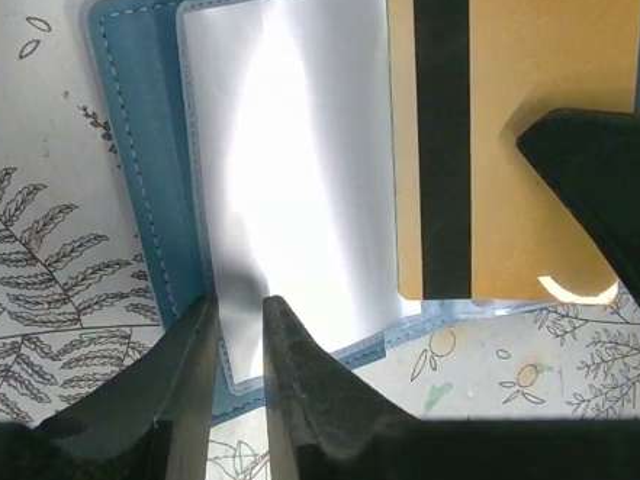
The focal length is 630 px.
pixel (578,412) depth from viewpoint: 226 mm
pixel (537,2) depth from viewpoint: 144 mm
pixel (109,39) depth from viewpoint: 126 mm
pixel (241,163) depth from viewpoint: 144 mm
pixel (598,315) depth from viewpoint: 220 mm
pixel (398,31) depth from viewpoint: 153 mm
